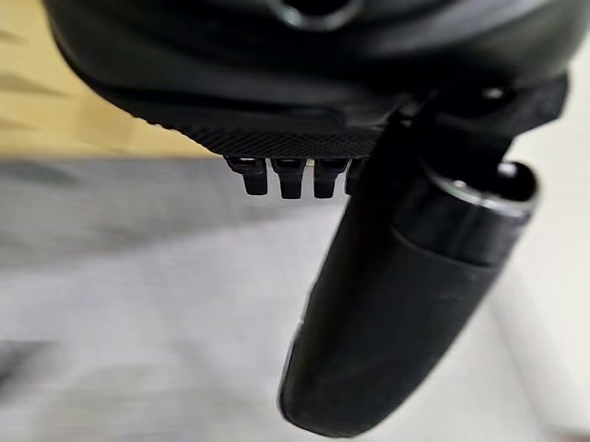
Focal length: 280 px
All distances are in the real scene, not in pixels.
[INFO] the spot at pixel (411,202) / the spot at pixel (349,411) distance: 6.2 centimeters
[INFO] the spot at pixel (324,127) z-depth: 6.4 centimeters
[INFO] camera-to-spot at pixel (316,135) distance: 7.2 centimeters
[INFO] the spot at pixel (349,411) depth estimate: 7.6 centimeters
